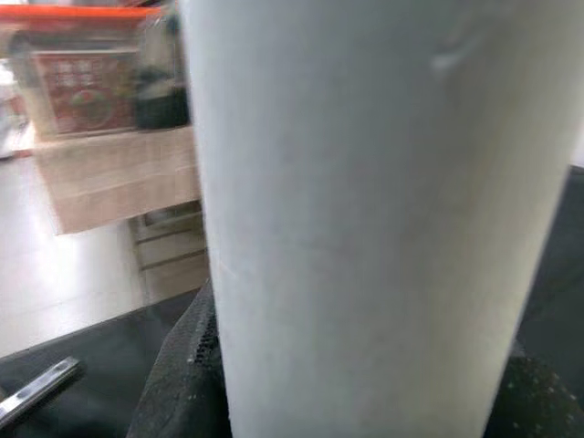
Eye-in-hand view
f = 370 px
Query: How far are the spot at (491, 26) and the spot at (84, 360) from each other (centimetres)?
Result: They're about 26.6 cm apart.
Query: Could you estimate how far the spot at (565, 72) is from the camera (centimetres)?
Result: About 4.2 cm from the camera.
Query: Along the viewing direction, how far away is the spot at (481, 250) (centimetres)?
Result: Depth: 4.8 cm.
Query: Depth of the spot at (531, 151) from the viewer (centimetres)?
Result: 4.5 cm.
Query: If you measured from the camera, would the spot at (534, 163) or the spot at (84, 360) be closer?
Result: The spot at (534, 163) sits closer.
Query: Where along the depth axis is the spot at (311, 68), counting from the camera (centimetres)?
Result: It's 4.1 cm away.
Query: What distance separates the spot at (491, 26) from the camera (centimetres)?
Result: That's 3.8 cm.
